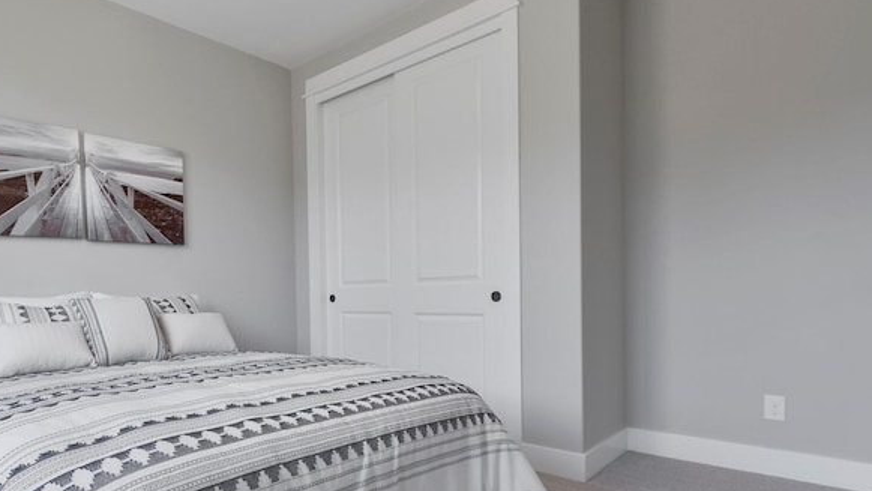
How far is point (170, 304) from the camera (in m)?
2.62
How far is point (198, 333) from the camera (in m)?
2.46
